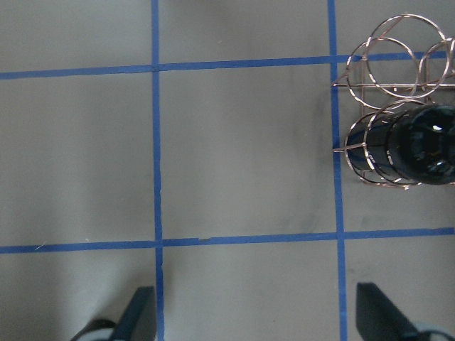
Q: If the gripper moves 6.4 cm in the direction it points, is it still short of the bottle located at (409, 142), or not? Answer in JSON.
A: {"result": true}
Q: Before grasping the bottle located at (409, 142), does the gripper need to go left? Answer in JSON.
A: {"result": false}
